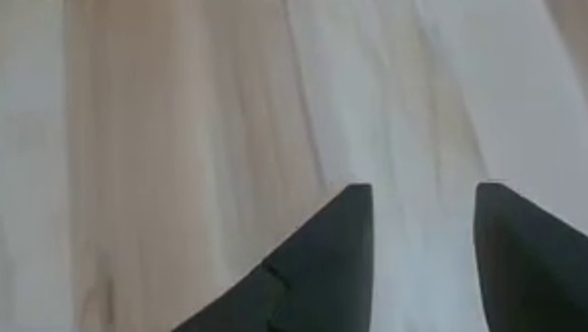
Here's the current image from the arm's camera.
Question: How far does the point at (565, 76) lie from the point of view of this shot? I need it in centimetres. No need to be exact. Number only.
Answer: 22

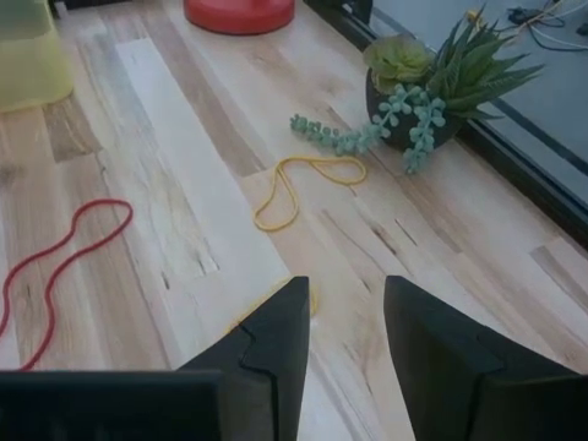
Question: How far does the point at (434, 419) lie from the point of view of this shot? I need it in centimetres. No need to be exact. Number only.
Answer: 7

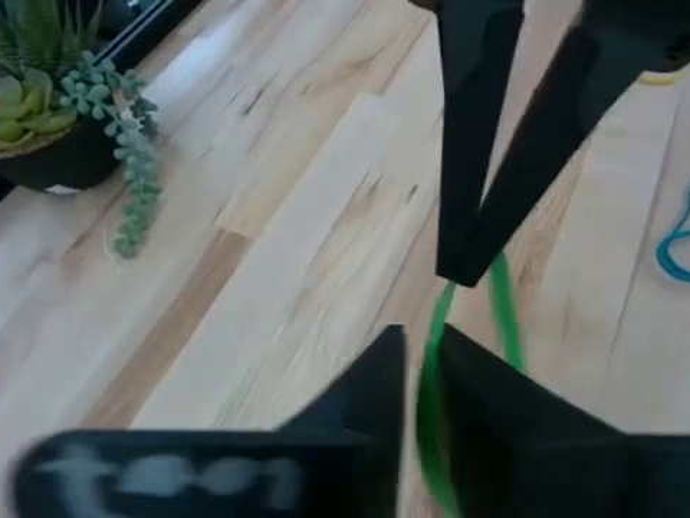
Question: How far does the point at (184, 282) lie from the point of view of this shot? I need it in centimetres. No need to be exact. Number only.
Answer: 31

